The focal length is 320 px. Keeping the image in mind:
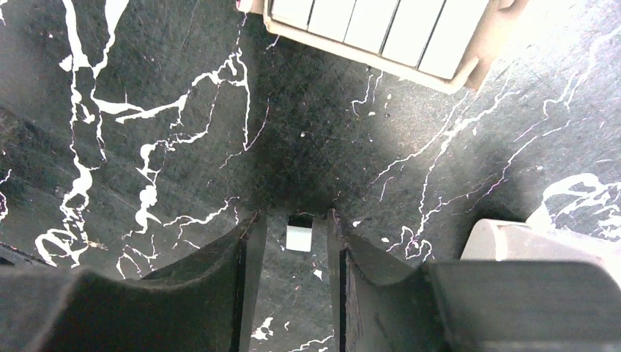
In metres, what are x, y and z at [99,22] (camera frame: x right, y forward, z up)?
(-0.080, 0.118, 0.059)

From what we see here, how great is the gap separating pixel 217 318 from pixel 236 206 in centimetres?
8.6

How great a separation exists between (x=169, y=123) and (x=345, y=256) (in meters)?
0.097

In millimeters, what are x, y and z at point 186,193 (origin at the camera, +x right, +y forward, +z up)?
(-62, 156, -7)

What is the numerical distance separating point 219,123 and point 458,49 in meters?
0.095

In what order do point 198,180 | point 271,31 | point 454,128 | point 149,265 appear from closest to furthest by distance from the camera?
point 271,31 < point 454,128 < point 198,180 < point 149,265

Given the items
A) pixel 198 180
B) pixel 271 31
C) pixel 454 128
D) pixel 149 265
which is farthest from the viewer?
pixel 149 265

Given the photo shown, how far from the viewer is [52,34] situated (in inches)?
4.82

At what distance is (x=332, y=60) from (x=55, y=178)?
0.496 ft

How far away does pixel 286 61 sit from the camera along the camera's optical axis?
0.119 meters

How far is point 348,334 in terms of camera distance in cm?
8.0

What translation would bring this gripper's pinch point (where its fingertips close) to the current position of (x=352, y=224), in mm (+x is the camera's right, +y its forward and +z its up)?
(28, 6, -4)

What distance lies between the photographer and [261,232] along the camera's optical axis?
14.7 cm

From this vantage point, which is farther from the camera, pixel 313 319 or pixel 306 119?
pixel 313 319

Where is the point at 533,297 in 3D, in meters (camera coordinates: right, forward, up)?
(0.023, 0.032, -0.012)

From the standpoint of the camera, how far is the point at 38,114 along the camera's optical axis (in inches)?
5.57

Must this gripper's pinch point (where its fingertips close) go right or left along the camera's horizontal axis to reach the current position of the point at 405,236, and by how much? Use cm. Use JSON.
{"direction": "right", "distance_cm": 5.4}

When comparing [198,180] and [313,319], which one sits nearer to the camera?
[198,180]

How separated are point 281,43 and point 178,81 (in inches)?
1.78

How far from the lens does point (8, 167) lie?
160 mm

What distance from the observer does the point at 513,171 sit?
0.432 ft

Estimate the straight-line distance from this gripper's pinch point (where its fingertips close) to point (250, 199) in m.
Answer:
0.023

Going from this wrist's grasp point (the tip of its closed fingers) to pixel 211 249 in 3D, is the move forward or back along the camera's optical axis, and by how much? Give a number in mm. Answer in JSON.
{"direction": "back", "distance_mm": 54}

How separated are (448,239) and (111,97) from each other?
6.52 inches

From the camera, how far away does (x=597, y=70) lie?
0.109m

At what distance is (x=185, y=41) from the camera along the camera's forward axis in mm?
119
